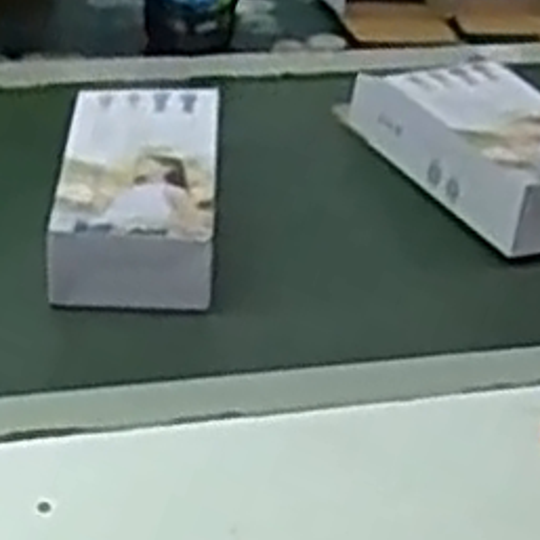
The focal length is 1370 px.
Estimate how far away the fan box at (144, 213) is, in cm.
87.5
